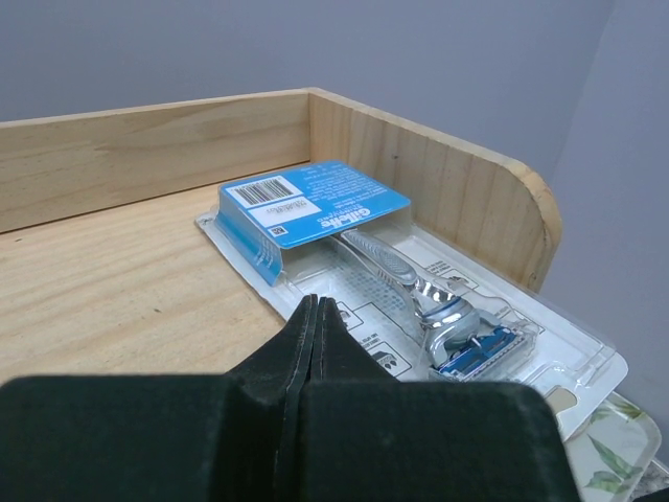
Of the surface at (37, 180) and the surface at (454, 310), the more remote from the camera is the surface at (37, 180).
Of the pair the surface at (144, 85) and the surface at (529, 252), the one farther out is the surface at (144, 85).
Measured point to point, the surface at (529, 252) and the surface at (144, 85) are twenty-eight centimetres apart.
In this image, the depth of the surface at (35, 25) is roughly twenty-five centimetres.
